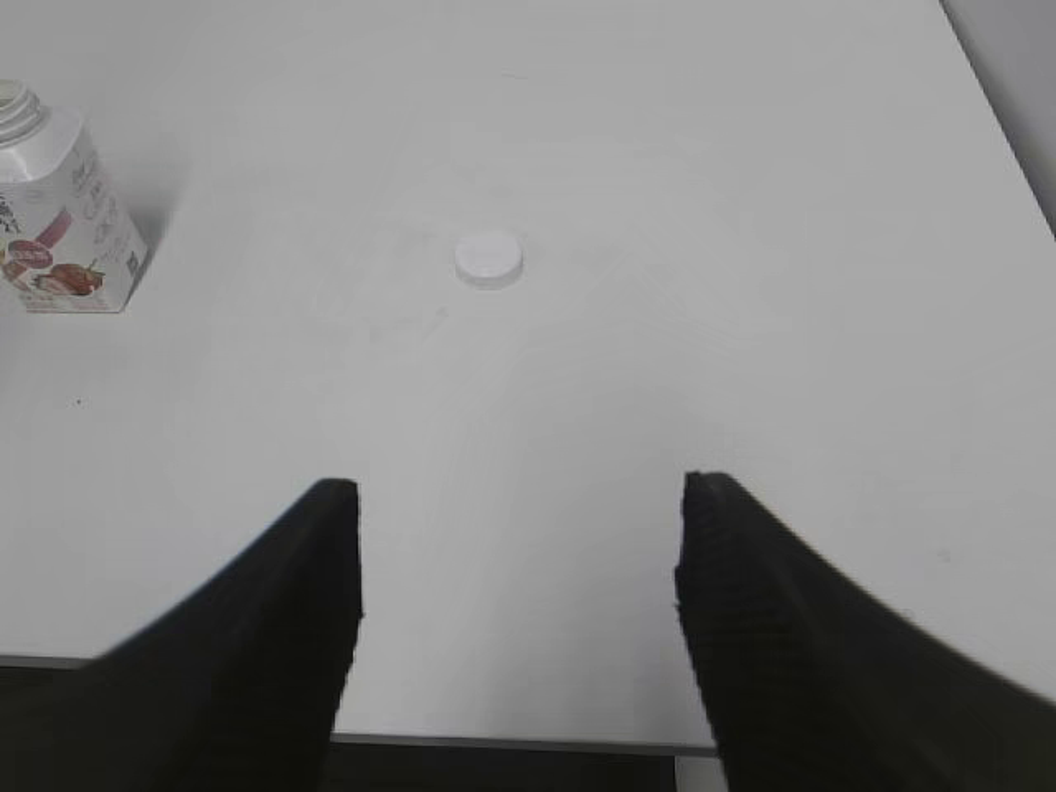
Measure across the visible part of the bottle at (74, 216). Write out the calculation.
Real size: about 10.5 cm
Edges: (74, 111), (74, 311)
Size in pixels = 311 - 111 = 200 px
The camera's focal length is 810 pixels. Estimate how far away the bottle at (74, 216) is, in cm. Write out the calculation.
Depth = focal length * real size / size in pixels = 810 * 10.5 / 200 = 42.5 cm
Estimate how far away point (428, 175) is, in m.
0.522
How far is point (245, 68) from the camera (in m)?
0.587
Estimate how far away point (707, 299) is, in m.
0.463
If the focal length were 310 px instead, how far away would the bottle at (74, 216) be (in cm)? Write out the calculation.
Depth = focal length * real size / size in pixels = 310 * 10.5 / 200 = 16.3 cm
